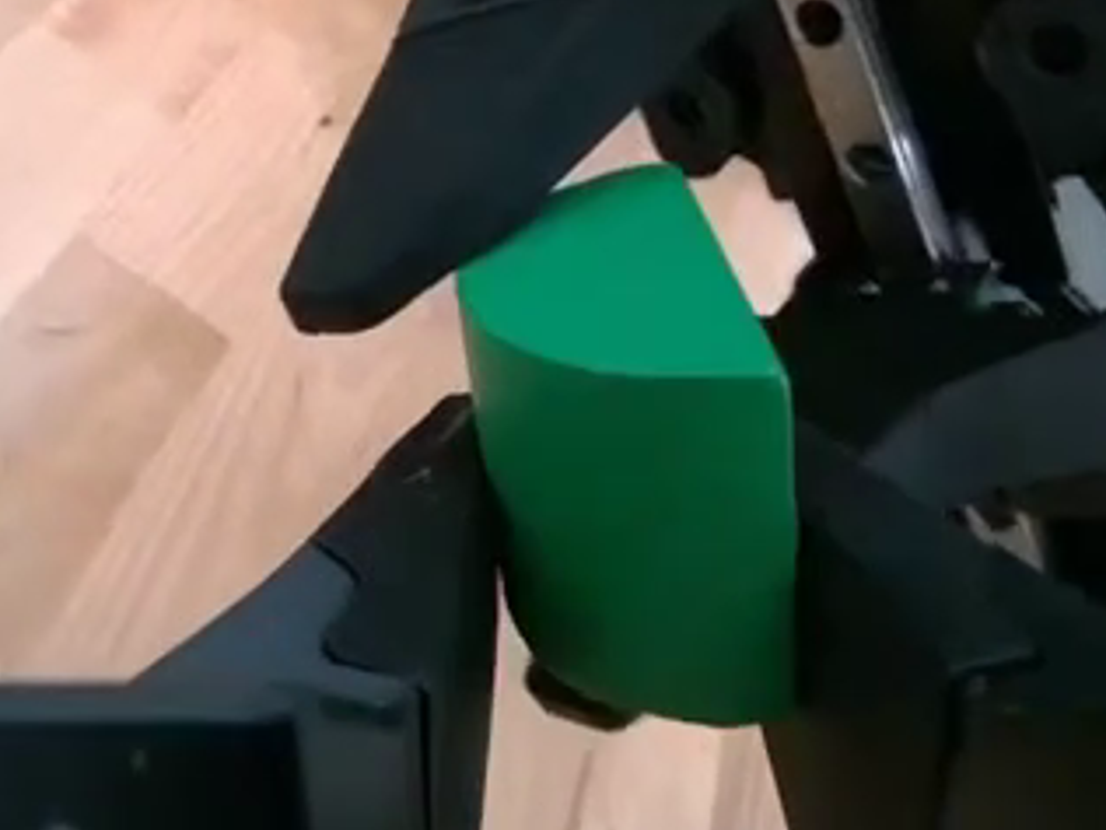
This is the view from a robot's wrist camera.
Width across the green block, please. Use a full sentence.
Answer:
Side to side, the width of the green block is about 2.3 cm.
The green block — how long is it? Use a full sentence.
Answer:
The estimated length of the green block is 4.8 cm.
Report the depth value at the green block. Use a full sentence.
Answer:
The green block has a depth from the camera of 8.2 cm.
